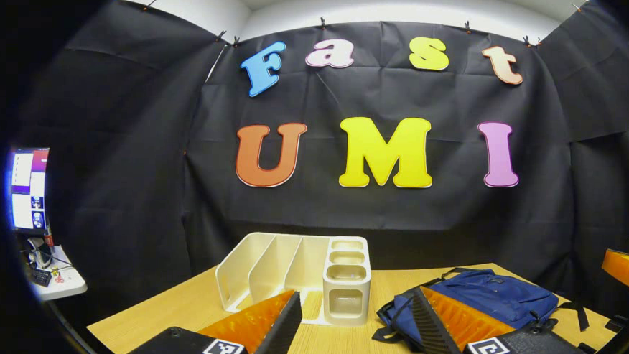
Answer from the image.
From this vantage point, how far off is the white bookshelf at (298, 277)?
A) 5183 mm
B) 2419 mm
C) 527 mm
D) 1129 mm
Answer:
C)
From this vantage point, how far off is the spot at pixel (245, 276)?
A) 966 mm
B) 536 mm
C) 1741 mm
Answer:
B)
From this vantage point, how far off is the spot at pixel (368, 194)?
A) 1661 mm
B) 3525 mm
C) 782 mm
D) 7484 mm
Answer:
C)
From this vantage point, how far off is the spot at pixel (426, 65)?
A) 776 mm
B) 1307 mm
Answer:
A)
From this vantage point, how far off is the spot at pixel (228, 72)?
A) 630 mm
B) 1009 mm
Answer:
B)
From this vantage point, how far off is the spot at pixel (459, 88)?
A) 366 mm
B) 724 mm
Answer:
B)
